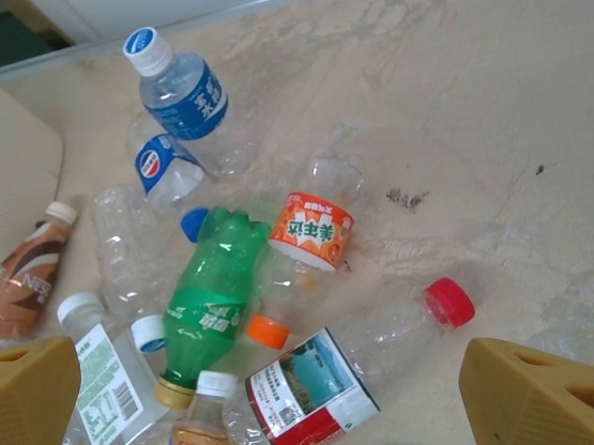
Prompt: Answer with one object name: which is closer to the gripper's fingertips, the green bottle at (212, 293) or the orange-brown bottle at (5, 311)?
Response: green bottle

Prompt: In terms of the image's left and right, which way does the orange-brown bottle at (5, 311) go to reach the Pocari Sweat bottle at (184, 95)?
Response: right

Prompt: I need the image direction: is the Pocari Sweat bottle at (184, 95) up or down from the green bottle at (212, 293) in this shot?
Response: up

